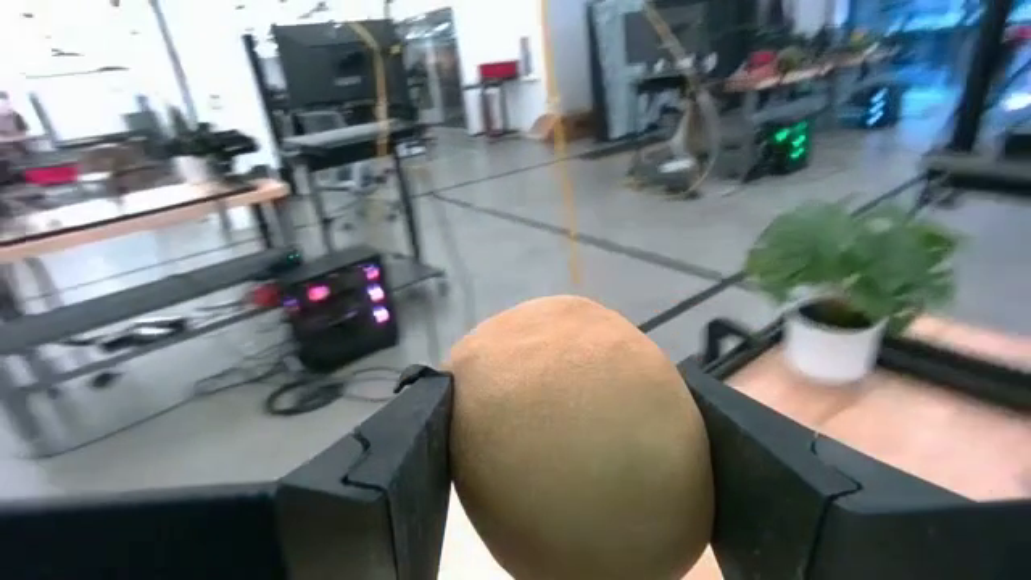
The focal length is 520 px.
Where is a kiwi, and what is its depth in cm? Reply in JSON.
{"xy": [582, 469], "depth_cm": 8.0}
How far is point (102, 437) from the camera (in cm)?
218.0
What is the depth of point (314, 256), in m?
2.62
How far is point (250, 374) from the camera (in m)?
2.51
